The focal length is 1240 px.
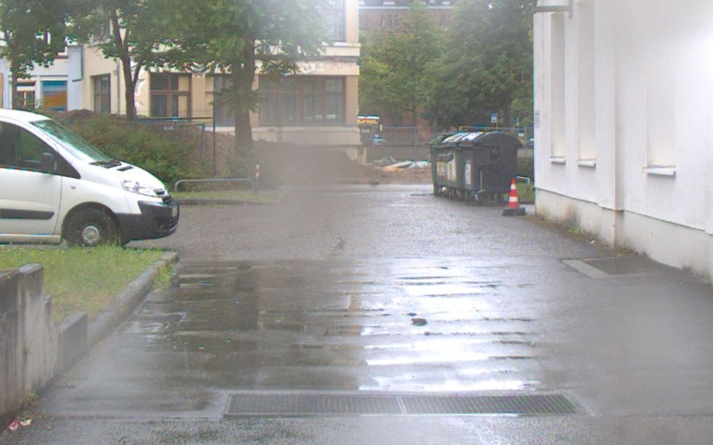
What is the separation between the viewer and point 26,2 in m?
32.1

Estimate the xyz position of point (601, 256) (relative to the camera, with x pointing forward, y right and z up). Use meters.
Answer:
(15.06, 2.92, -0.38)

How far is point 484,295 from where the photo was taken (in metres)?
12.0

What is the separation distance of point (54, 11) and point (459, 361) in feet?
84.7

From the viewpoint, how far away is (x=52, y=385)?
304 inches

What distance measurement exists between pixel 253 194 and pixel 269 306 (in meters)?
16.7

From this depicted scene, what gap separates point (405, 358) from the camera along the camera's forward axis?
9.07 meters

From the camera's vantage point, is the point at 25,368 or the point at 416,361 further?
the point at 416,361

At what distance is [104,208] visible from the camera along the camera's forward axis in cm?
1586

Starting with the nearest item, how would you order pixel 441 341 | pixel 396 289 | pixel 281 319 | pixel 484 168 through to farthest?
pixel 441 341, pixel 281 319, pixel 396 289, pixel 484 168

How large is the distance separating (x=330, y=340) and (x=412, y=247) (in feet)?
23.3

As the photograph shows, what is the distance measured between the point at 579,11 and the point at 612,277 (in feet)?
20.8

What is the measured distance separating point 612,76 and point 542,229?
11.7ft

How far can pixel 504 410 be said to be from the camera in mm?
7287

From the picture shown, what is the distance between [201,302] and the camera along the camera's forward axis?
38.9ft

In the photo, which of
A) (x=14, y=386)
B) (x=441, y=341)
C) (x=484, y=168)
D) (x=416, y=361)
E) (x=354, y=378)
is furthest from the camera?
(x=484, y=168)

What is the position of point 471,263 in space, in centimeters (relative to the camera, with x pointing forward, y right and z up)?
(1448, 131, -44)

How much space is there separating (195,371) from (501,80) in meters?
68.9

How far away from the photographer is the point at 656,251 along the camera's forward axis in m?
14.7

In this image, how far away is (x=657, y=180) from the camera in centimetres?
1456

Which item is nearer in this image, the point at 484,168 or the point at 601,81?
the point at 601,81

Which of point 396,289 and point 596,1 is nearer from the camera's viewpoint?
point 396,289

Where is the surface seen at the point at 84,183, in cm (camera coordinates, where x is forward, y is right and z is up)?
(1561, -346, 47)
